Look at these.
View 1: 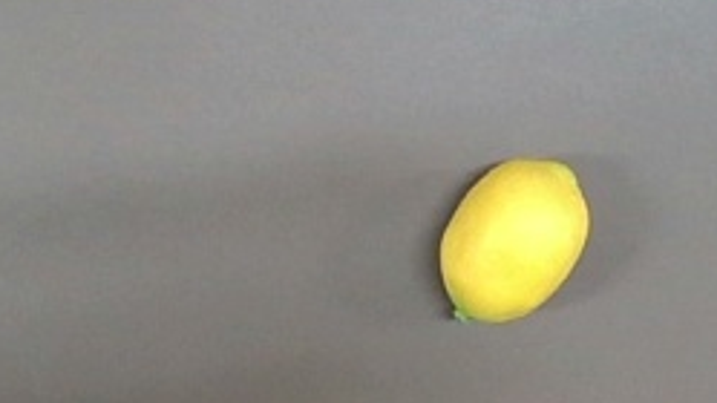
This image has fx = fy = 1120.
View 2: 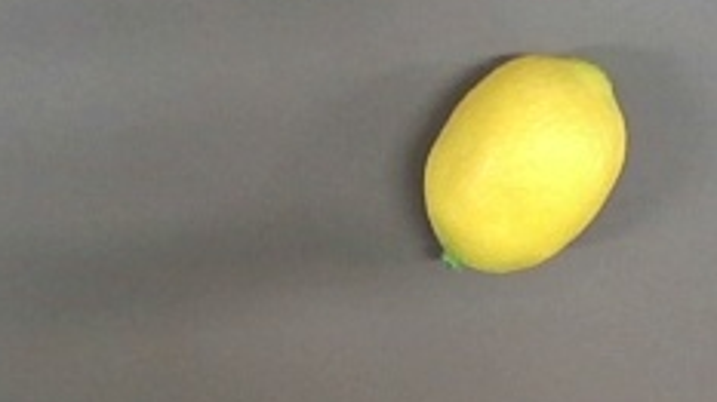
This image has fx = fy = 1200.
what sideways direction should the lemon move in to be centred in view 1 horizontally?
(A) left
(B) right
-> A
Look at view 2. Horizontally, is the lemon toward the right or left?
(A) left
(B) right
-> B
